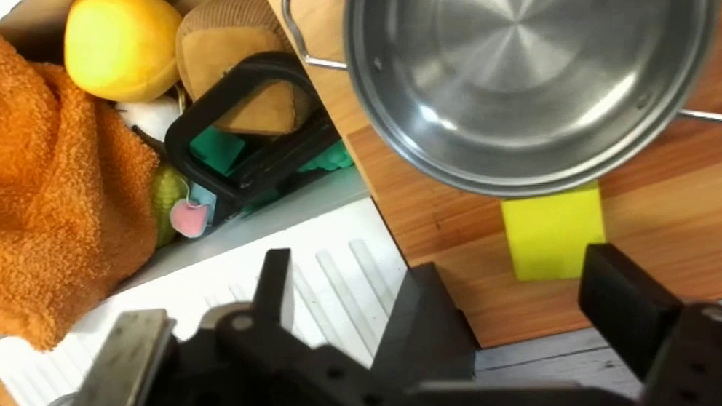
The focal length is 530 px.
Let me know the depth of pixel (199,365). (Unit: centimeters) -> I'd estimate 10.4 cm.
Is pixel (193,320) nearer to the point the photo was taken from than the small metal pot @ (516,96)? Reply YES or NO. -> NO
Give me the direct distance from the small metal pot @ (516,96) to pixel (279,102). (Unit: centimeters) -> Just about 13.3 cm.
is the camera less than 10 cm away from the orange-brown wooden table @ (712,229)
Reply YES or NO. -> NO
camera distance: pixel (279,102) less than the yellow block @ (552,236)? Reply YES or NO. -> NO
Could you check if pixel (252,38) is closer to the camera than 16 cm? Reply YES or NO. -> NO
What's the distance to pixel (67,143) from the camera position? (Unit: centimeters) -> I'd say 28.6 cm.
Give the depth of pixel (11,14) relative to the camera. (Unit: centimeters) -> It's 27.3 cm away.
